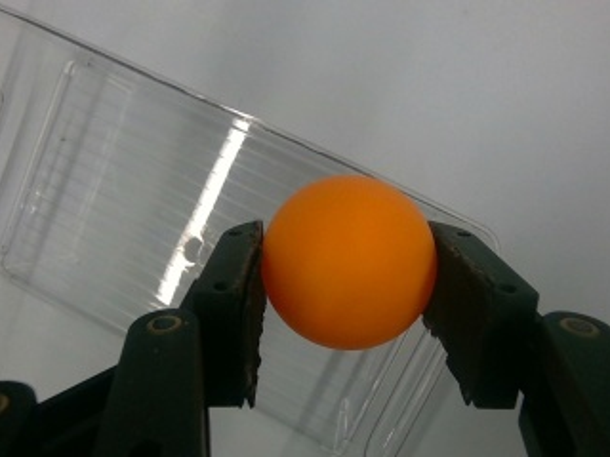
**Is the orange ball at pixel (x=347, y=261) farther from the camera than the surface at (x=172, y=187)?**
no

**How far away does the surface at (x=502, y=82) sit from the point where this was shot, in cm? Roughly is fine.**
~22 centimetres

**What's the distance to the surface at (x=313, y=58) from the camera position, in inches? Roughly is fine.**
~9 inches

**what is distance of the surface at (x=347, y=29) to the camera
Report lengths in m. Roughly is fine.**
~0.23 metres

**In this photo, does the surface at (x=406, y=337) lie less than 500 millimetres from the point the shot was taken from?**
yes

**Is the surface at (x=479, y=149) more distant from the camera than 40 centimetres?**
no

